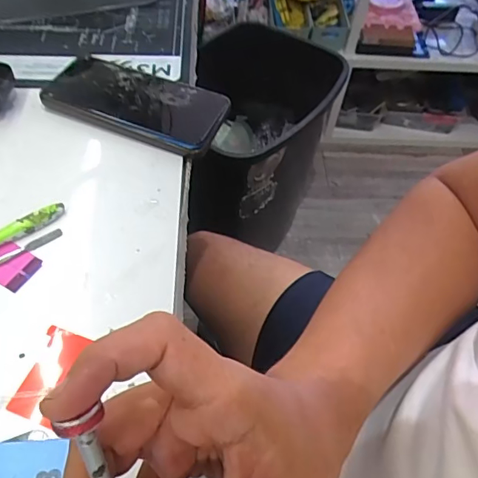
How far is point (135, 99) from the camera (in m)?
0.456
